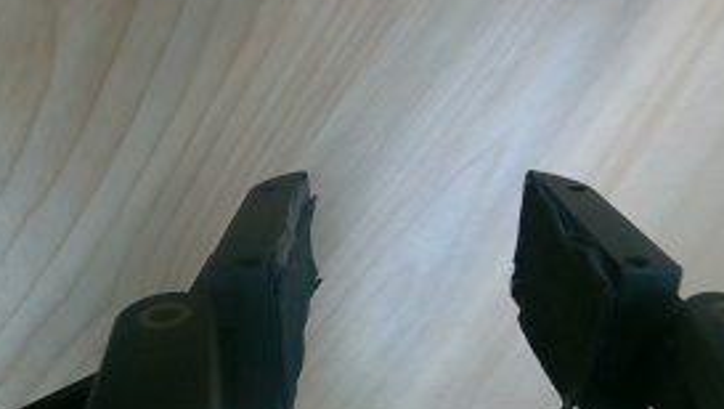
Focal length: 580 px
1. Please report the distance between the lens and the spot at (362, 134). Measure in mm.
178 mm
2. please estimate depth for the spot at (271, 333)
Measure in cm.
7.9 cm
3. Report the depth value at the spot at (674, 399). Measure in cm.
7.2 cm
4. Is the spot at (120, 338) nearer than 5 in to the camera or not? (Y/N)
Y
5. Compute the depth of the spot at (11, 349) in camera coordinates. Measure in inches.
6.2 in
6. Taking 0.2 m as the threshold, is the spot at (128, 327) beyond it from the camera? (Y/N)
N
